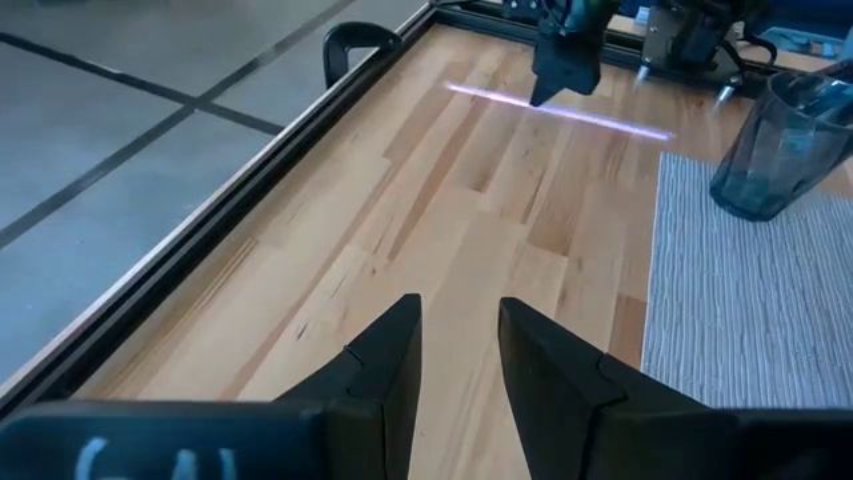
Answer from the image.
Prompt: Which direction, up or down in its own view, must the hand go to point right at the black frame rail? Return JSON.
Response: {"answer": "down"}

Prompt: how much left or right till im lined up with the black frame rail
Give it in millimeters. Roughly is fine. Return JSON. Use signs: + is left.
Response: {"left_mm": 236}

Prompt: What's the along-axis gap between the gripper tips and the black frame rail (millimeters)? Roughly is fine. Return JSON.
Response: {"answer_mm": 128}

